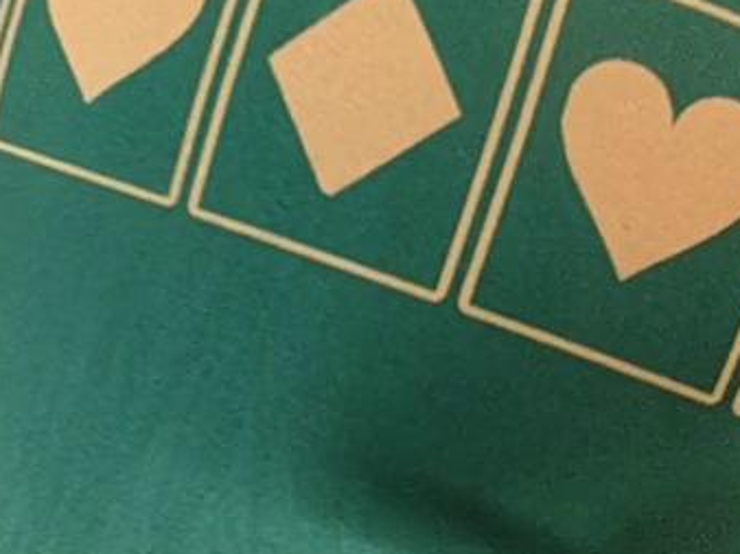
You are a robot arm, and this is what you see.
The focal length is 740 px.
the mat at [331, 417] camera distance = 11.6 centimeters
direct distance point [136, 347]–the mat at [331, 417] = 3.5 centimeters
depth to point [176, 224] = 11.7 centimeters
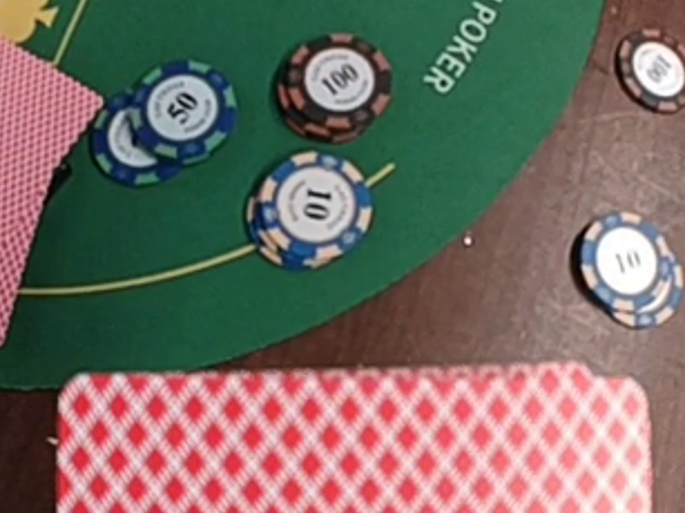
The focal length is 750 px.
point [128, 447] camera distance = 7.1 centimeters
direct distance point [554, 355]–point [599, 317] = 2.5 centimeters
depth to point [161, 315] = 26.8 centimeters
